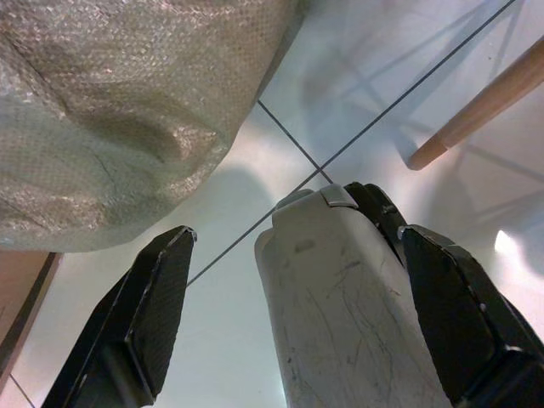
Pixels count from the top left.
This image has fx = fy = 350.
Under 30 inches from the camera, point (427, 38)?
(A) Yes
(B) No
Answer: A
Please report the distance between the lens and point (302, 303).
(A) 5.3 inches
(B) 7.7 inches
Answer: A
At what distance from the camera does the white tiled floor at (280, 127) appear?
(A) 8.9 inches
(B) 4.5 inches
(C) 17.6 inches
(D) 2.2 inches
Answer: C
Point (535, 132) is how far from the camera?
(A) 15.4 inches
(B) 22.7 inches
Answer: A
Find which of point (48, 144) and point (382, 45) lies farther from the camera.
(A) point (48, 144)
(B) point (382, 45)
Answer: B
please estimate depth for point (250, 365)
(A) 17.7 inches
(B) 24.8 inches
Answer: A
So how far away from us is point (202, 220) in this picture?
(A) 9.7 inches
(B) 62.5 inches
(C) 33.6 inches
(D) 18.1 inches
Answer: D
